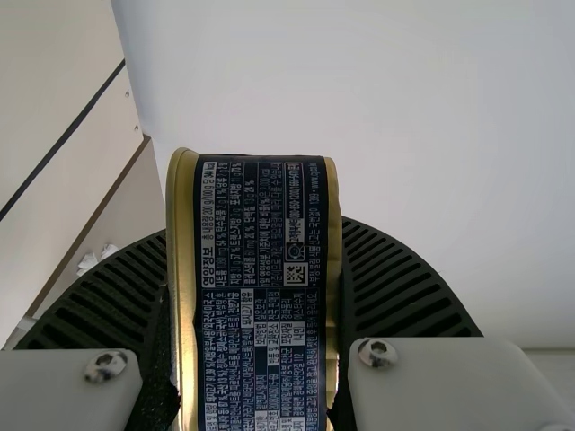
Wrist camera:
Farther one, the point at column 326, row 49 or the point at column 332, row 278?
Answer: Seen from the camera, of the point at column 326, row 49 and the point at column 332, row 278 the further one is the point at column 326, row 49.
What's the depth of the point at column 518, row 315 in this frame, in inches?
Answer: The distance from the camera to the point at column 518, row 315 is 46.7 inches.
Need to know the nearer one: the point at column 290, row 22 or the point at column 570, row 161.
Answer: In the depth comparison of the point at column 290, row 22 and the point at column 570, row 161, the closer one is the point at column 290, row 22.
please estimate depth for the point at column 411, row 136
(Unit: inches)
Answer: From the look of it, the point at column 411, row 136 is 28.7 inches from the camera.
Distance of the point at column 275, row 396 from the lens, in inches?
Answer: From the look of it, the point at column 275, row 396 is 3.9 inches from the camera.
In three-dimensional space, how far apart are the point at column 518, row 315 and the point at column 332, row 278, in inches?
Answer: A straight line from the point at column 518, row 315 to the point at column 332, row 278 would be 54.3 inches long.
